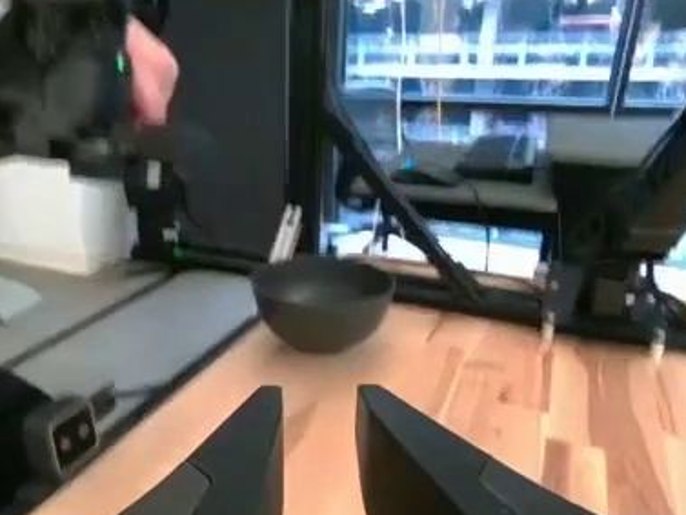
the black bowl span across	5.0 inches
